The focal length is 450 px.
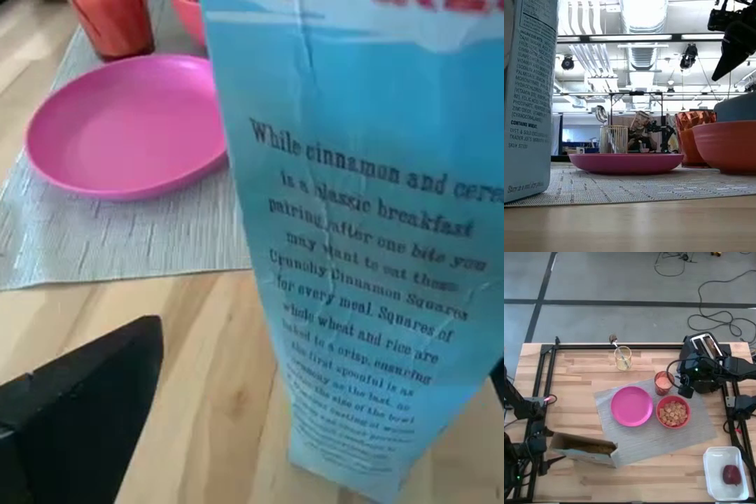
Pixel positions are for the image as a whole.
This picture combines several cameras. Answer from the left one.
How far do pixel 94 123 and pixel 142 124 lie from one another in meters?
0.047

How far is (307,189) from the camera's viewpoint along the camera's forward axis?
0.073 m

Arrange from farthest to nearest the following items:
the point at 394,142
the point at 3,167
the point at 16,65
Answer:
the point at 16,65 > the point at 3,167 > the point at 394,142

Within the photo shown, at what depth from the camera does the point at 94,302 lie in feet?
1.041

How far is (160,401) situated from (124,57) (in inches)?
15.23

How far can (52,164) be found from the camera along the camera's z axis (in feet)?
1.295

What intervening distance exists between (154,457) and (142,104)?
12.75 inches

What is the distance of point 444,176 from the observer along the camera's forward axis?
5.9 centimetres

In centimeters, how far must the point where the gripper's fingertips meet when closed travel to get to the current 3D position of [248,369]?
17.4

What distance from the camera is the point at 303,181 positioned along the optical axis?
0.072 m

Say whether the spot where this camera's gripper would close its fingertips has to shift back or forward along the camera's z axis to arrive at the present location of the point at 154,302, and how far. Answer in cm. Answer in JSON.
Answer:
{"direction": "forward", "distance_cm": 20.3}

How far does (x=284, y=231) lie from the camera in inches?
3.28

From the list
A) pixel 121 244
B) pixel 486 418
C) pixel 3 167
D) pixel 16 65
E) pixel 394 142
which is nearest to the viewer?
pixel 394 142

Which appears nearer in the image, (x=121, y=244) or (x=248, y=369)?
(x=248, y=369)

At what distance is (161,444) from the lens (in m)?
0.253

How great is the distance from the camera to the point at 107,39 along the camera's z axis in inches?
19.01

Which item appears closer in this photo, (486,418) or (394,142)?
(394,142)

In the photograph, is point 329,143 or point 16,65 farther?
point 16,65

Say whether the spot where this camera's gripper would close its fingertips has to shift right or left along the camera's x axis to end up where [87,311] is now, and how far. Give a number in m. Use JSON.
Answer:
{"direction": "left", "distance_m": 0.128}

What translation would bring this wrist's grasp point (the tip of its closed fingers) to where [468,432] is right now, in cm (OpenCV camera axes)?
(10.0, 7.8, 12.9)

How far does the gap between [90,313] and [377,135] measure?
0.287m

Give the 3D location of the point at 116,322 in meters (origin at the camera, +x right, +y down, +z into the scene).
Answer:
(-0.088, 0.047, 0.305)

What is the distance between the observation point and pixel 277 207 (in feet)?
0.262

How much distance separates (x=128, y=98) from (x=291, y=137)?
42.6 centimetres

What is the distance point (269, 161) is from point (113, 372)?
0.047 metres

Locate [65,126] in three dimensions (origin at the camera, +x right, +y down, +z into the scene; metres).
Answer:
(-0.168, -0.113, 0.423)

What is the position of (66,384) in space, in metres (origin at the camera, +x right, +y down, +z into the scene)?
(-0.029, 0.021, 0.073)
